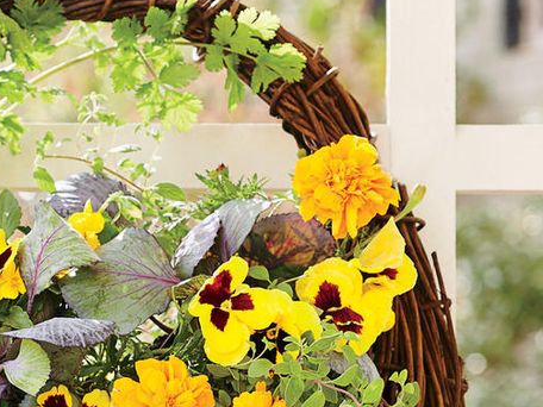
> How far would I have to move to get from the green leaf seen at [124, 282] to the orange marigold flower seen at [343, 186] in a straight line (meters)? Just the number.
0.132
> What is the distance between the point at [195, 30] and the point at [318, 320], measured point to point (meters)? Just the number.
0.201
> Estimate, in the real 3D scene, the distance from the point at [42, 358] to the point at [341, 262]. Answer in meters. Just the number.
0.171
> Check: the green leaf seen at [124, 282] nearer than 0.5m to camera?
no
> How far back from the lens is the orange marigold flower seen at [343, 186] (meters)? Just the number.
1.029
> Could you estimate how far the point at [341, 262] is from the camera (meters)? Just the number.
1.018
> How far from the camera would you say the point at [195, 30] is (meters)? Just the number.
1.088
